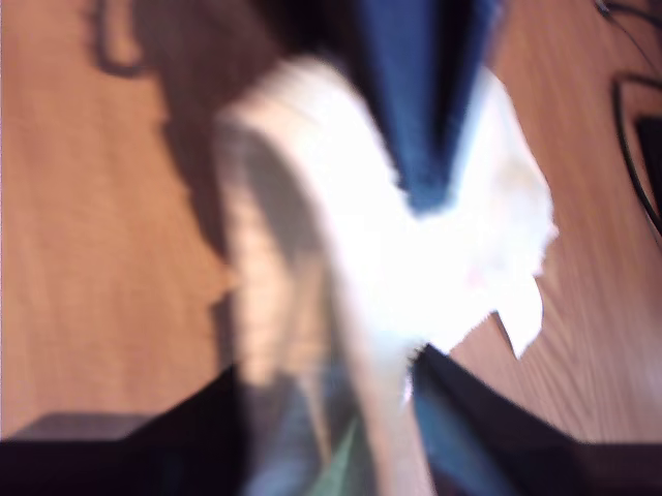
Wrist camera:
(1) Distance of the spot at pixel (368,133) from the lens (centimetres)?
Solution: 8.5 centimetres
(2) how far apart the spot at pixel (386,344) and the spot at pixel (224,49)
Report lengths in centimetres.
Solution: 15.3 centimetres
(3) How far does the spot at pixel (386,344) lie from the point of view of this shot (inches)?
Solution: 4.1 inches
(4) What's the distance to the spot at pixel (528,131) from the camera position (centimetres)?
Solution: 30.0 centimetres
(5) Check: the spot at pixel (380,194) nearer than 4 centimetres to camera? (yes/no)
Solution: no
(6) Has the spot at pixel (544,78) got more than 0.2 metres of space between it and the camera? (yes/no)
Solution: yes
